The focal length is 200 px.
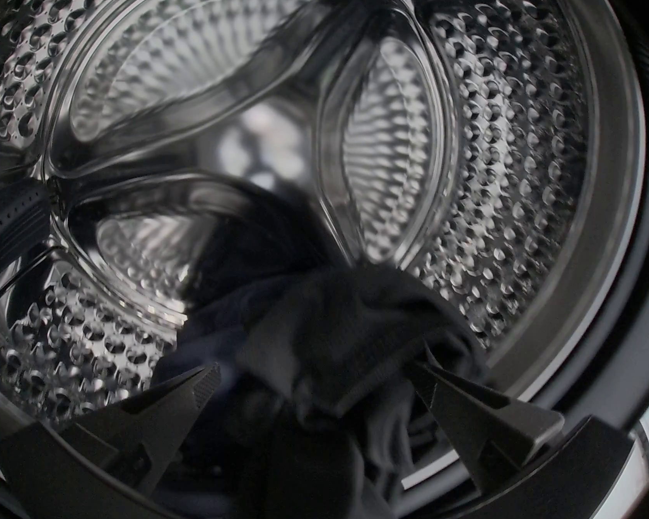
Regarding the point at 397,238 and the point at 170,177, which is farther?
the point at 397,238

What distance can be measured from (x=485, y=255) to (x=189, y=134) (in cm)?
32.7

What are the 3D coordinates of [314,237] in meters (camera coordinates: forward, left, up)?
(0.209, 0.011, 0.024)

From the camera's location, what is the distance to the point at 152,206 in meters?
0.148

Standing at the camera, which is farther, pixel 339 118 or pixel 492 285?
pixel 492 285

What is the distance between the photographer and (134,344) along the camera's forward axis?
15.5 centimetres

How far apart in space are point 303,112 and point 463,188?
223 mm

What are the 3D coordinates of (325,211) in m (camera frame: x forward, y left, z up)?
(0.200, -0.001, 0.048)

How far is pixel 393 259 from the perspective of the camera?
297 mm

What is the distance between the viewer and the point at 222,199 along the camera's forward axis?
16.3 centimetres

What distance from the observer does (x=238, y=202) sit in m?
0.168

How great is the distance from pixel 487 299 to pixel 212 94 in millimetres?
336

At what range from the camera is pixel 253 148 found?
14.7 centimetres

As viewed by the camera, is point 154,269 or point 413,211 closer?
point 154,269

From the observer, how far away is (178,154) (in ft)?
0.427

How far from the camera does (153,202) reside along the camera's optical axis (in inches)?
5.73

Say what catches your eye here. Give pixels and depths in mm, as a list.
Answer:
- drum [480,162]: 203 mm

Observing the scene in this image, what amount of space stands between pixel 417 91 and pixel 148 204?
0.327 metres
